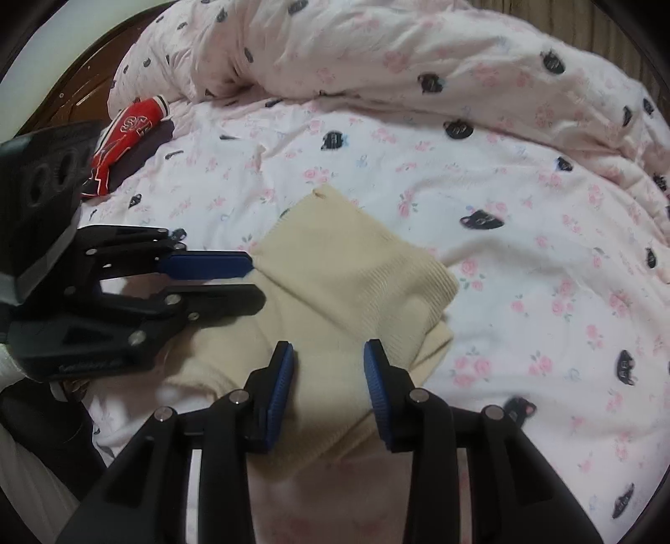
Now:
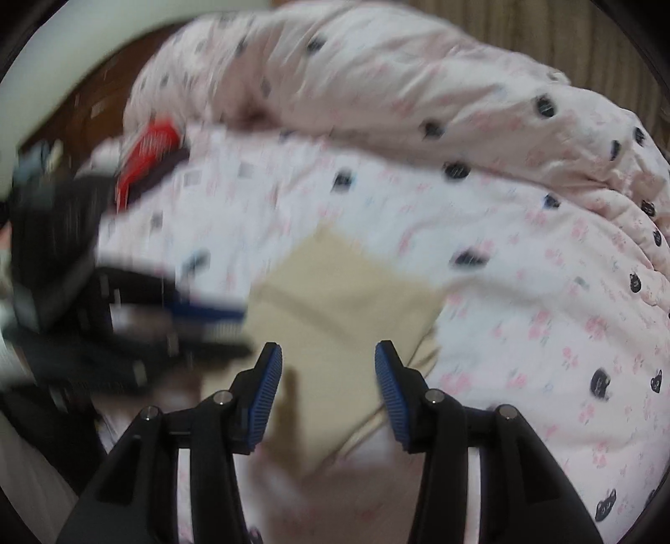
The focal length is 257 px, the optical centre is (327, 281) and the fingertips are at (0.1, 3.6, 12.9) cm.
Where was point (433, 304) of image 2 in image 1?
[444, 272]
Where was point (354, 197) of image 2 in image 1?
[346, 158]
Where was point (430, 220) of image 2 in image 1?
[433, 179]
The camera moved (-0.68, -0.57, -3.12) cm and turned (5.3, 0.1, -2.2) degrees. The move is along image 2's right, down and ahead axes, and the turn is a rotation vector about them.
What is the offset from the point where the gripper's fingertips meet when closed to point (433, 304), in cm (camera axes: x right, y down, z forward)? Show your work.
Match in image 1: (444, 272)
Lens distortion: too large to triangulate
Depth ≈ 15.8 cm
Right of the camera ≈ 6.9 cm
Down from the camera ≈ 1.5 cm
Offset = (right, down, depth) - fingertips = (6.9, 1.5, 15.8) - (0.1, 3.6, 12.9) = (6.8, -2.1, 2.9) cm
Would closing now pinch that exact spot? no
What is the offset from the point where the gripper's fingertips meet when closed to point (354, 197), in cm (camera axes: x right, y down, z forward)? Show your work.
Match in image 1: (346, 158)
Lens distortion: too large to triangulate
Depth ≈ 26.2 cm
Right of the camera ≈ 2.9 cm
Down from the camera ≈ -8.9 cm
Offset = (right, down, depth) - fingertips = (2.9, -8.9, 26.2) - (0.1, 3.6, 12.9) = (2.8, -12.5, 13.3) cm
Would closing now pinch that exact spot? no
